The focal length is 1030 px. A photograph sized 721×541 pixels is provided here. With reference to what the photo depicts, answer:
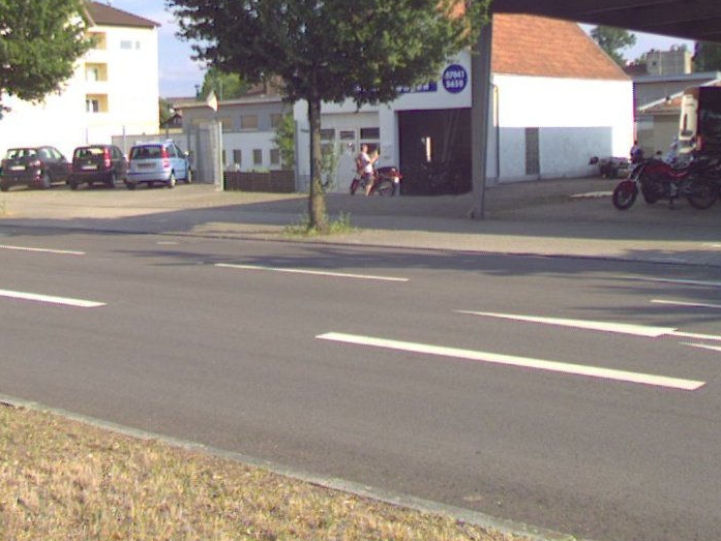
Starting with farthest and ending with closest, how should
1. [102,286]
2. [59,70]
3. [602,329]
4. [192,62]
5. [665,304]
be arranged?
[59,70]
[192,62]
[102,286]
[665,304]
[602,329]

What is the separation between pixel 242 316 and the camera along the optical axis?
9.69m

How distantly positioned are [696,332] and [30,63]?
19.0m

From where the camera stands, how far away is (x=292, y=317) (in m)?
9.69

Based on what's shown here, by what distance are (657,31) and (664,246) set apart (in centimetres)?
1388

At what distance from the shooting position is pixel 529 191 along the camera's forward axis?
30.0m

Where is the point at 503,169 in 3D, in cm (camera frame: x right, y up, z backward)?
(441, 310, -3255)

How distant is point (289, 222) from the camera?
2224cm

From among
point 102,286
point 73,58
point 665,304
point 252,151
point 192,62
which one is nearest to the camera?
point 665,304

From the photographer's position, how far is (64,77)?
25.4 m

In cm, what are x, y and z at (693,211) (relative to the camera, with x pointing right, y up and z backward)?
(683, 123, -2191)

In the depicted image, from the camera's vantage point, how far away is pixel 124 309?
400 inches

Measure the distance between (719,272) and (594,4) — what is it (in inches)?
458

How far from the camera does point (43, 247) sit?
707 inches

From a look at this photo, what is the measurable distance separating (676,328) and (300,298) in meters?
3.75

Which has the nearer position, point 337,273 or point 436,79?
point 337,273

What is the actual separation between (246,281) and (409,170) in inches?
1011

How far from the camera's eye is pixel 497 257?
50.2 feet

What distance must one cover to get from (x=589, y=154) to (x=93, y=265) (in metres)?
26.0

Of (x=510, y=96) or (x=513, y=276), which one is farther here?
(x=510, y=96)

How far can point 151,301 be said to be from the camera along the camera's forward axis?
35.4 feet

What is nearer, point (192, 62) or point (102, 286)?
point (102, 286)

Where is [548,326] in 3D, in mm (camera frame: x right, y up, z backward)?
(1591, -448, -9084)
